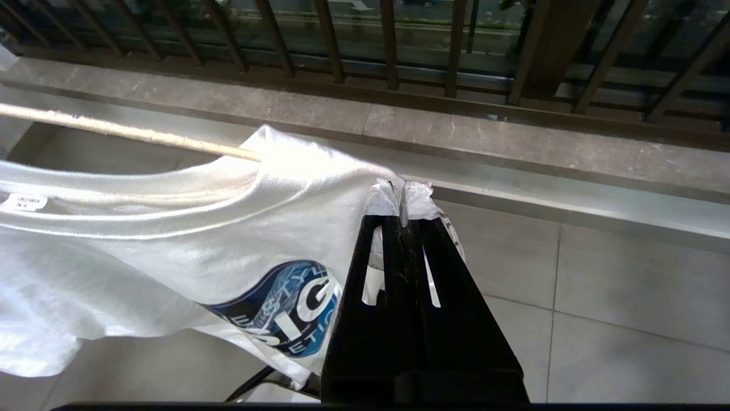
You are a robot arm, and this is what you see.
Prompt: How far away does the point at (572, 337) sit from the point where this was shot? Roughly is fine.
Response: 76 cm

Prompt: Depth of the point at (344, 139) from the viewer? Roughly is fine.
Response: 85 cm

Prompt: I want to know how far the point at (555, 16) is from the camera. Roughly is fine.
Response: 59 cm

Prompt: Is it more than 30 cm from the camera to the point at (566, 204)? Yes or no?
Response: yes

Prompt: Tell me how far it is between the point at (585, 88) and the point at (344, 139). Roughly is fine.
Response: 49 cm

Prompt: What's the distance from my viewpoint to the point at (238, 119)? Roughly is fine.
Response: 90 cm

